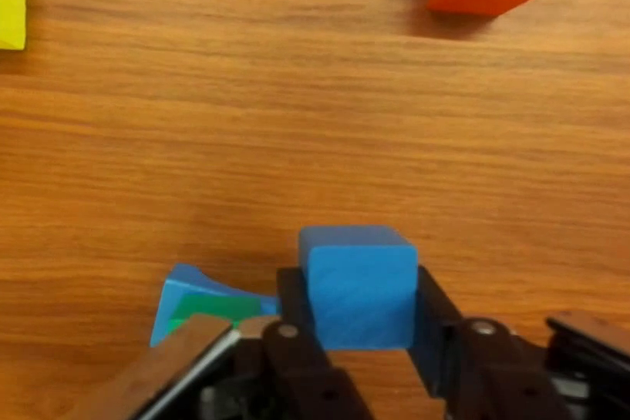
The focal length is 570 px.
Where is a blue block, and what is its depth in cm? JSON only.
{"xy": [358, 259], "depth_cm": 15.9}
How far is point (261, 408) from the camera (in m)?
0.12
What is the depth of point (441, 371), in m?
0.14
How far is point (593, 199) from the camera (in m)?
0.23
